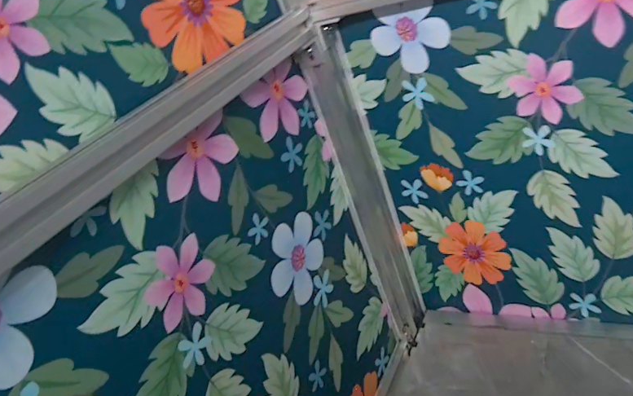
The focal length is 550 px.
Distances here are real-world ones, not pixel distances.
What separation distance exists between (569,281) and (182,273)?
1.413 feet

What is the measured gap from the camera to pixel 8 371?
1.150 feet

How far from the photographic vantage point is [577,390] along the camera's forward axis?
55.3cm

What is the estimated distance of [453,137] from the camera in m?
0.59

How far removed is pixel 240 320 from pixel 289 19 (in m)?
0.26

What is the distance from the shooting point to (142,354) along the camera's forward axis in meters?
0.43

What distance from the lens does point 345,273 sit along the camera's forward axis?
0.65 m

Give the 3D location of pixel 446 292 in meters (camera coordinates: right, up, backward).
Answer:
(0.170, -0.111, -0.718)

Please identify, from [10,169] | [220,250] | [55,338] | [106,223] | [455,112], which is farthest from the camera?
[455,112]

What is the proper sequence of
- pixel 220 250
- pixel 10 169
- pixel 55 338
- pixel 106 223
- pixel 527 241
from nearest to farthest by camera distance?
1. pixel 10 169
2. pixel 55 338
3. pixel 106 223
4. pixel 220 250
5. pixel 527 241

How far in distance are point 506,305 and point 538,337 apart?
2.61 inches

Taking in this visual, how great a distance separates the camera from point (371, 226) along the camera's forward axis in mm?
670

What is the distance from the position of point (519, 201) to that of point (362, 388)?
27.6 cm

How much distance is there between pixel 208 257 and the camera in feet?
1.57

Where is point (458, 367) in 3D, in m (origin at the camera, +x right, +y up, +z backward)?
(0.163, -0.176, -0.636)

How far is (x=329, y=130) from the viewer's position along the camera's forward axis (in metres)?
0.62

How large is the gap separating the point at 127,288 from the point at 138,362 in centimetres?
5.1

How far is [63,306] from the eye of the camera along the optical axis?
0.38 m

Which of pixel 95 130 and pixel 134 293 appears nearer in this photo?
pixel 95 130

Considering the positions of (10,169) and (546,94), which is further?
(546,94)

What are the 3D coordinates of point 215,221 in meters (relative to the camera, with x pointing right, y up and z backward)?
(-0.083, -0.015, -0.485)

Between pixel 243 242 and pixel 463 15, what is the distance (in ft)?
0.96
